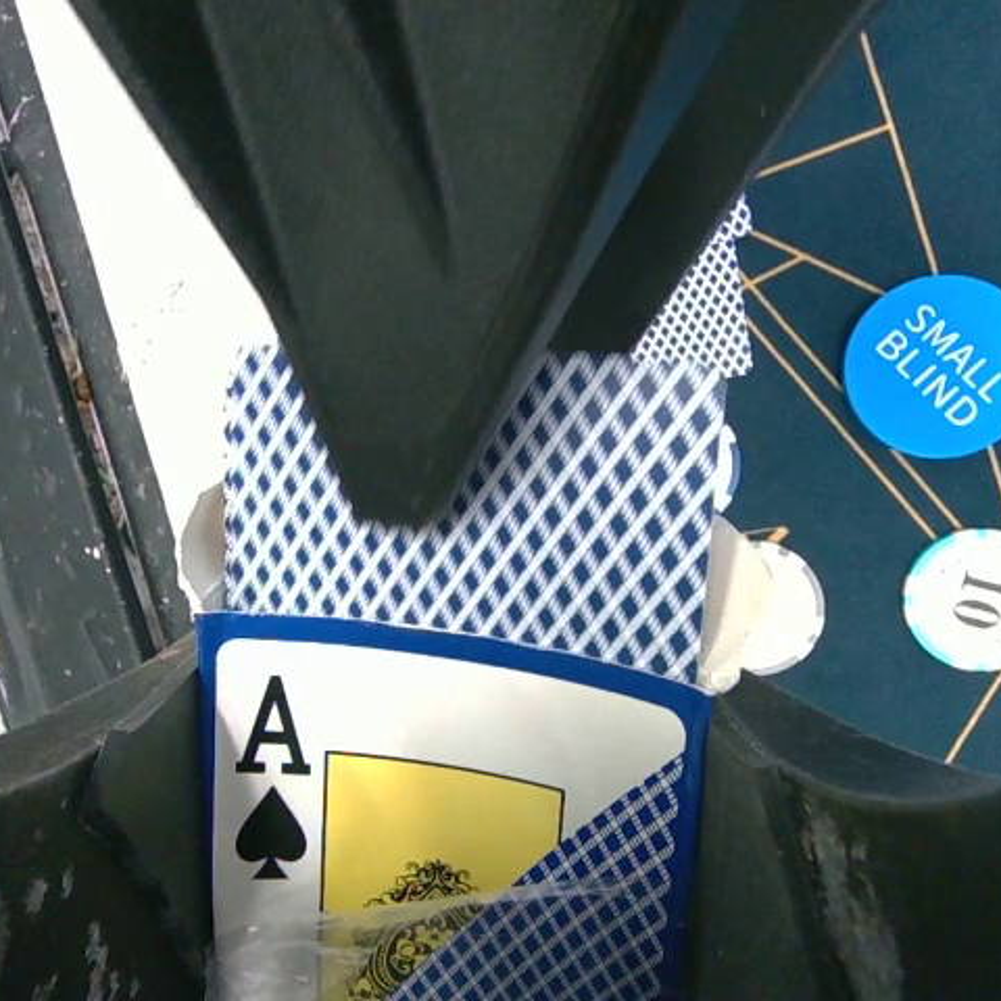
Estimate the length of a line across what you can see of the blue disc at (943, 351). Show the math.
Real size ≈ 5.0 cm
Opposite edges: (943, 276), (943, 457)
Size in the image = 457 − 276 = 181 px
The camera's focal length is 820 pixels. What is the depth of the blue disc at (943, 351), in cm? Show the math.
Depth = focal length × real size ÷ size in the image = 820 × 5.0 ÷ 181 = 22.7 cm
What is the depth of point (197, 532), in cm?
10.5
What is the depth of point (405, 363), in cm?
8.1
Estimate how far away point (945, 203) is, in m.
0.225
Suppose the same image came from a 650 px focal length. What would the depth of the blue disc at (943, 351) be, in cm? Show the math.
Depth = focal length × real size ÷ size in the image = 650 × 5.0 ÷ 181 = 18.0 cm
